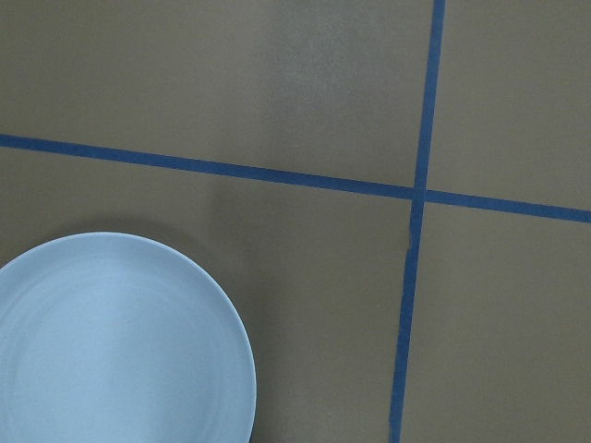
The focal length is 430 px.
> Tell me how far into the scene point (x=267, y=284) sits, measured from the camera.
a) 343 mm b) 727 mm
a) 343 mm
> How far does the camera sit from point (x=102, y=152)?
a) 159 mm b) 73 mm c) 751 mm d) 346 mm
d) 346 mm
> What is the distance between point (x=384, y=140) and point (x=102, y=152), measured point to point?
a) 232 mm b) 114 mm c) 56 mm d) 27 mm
a) 232 mm
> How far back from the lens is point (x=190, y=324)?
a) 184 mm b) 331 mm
b) 331 mm
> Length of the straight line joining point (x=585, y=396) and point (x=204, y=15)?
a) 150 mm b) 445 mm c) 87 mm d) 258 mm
b) 445 mm
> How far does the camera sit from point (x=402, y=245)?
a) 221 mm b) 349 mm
b) 349 mm
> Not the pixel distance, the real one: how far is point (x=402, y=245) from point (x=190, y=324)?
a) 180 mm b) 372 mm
a) 180 mm
